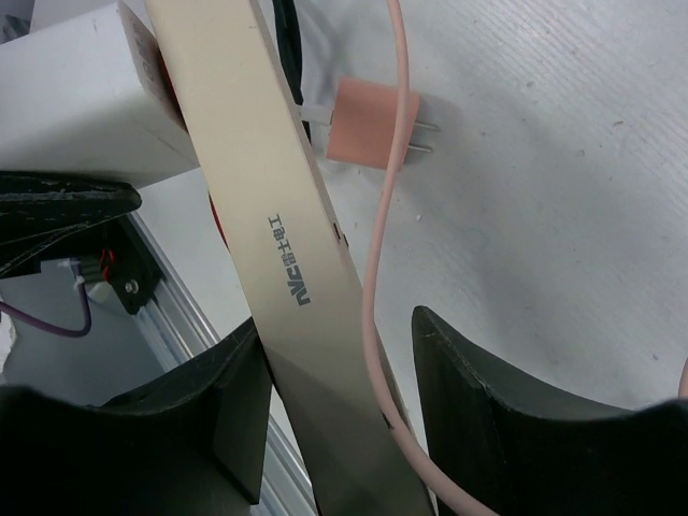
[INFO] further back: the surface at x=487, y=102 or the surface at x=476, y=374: The surface at x=487, y=102
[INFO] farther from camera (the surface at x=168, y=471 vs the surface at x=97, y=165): The surface at x=97, y=165
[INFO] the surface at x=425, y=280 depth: 25 cm
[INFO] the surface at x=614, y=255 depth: 19 cm
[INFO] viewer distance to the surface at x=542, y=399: 7 cm
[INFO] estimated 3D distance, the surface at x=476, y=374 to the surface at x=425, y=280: 17 cm
